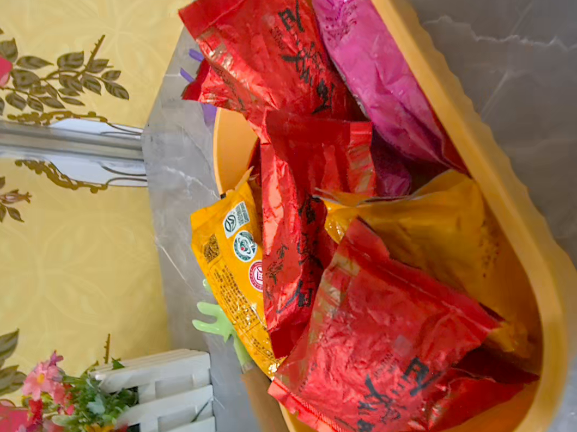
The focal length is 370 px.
The camera sees the spot at (134,201) at a depth of 715 mm.
The spot at (563,357) appears at a camera distance of 96 mm.
The estimated depth of the spot at (368,359) from the camera is 121 mm.
The spot at (7,417) has a depth from the camera of 494 mm.
Judging by eye, the spot at (332,424) is 140 mm from the camera.
